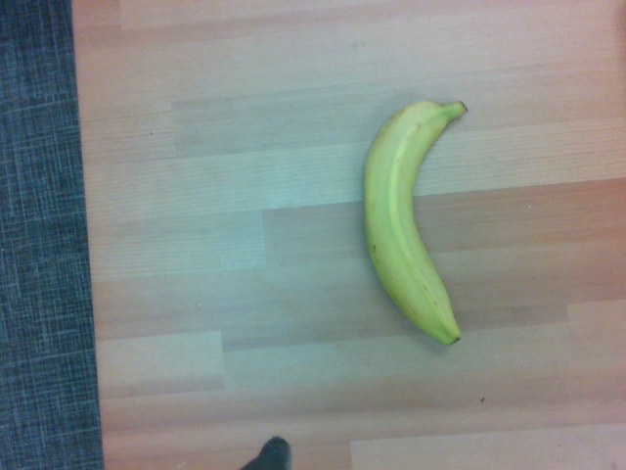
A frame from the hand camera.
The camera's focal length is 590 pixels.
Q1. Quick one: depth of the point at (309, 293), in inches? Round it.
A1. Somewhere near 16 in.

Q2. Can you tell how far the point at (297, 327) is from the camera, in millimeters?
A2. Approximately 407 mm.

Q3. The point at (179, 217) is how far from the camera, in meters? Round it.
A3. Roughly 0.42 m from the viewpoint.

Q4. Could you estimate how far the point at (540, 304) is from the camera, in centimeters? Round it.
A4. It's roughly 40 cm from the lens.

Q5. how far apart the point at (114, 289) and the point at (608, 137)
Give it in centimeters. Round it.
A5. I get 35 cm.

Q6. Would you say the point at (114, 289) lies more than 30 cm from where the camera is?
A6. Yes

